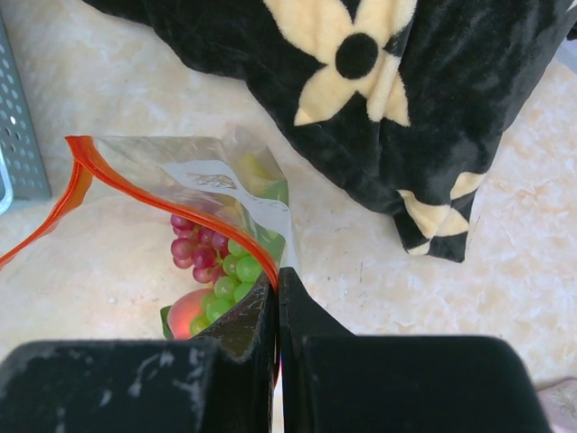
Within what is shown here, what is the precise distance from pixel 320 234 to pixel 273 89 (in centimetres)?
16.5

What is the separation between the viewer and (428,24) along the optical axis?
9.71 inches

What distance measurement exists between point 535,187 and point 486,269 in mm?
126

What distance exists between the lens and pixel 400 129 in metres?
0.29

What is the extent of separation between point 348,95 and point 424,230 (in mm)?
161

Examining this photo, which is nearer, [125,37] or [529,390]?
[529,390]

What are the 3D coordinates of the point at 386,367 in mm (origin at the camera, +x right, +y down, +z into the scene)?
(9, 14, 32)

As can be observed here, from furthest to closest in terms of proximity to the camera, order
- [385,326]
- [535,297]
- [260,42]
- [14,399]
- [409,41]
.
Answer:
[535,297]
[385,326]
[260,42]
[409,41]
[14,399]

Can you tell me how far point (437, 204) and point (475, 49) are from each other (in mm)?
136

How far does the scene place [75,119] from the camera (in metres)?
0.36

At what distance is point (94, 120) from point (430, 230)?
0.36 meters

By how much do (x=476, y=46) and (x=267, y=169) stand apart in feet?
0.73

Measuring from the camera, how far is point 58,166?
361 mm

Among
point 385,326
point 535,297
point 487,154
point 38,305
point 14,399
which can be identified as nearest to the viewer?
point 14,399

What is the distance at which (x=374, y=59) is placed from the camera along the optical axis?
0.856ft

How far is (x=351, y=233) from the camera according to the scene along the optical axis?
410mm

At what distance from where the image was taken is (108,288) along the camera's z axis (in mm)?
368

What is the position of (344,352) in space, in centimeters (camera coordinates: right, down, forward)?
(0.5, 1.3, 3.3)

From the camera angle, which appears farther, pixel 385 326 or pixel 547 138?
pixel 547 138

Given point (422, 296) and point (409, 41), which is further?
point (422, 296)

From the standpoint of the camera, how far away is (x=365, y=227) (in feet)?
1.35

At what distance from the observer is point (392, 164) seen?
31.7cm

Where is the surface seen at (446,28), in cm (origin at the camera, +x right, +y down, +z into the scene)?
(11.1, -13.2, 24.8)
